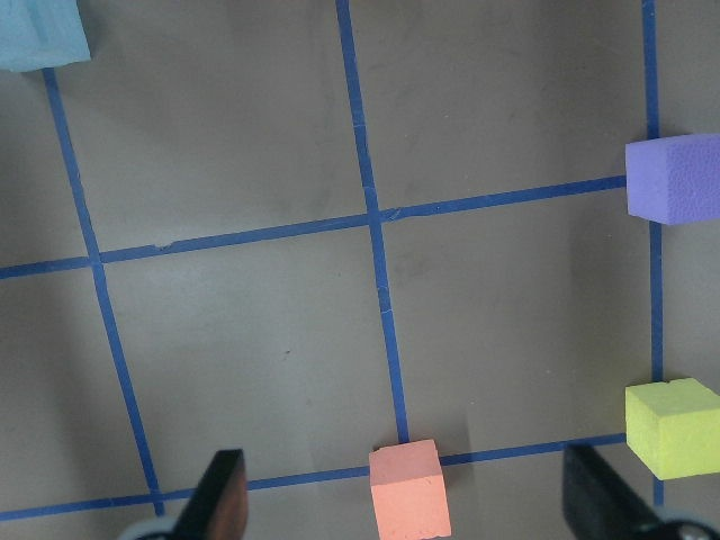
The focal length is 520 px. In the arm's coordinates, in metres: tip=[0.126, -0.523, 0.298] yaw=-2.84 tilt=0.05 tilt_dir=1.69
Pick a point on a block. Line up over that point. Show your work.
Block: at (406, 473)
Where the gripper would land: (379, 282)
Gap right in the picture ≈ 0.020 m
Gap up in the picture ≈ -0.158 m
Picture right, in the arm's axes = (cos(yaw), sin(yaw)) = (cos(-2.84), sin(-2.84)) = (-0.955, -0.297)
Picture up, in the arm's axes = (-sin(yaw), cos(yaw)) = (0.297, -0.955)
Move = gap right · picture right + gap up · picture up = 0.020 · (-0.955, -0.297) + (-0.158) · (0.297, -0.955) = (-0.066, 0.145) m
New position = tip + move = (0.126, -0.523) + (-0.066, 0.145) = (0.060, -0.378) m
Length of the move = √((-0.066)² + 0.145²) = 0.159 m
Lined up before moving (within 0.02 m)? 0.159 ≥ 0.02, so no
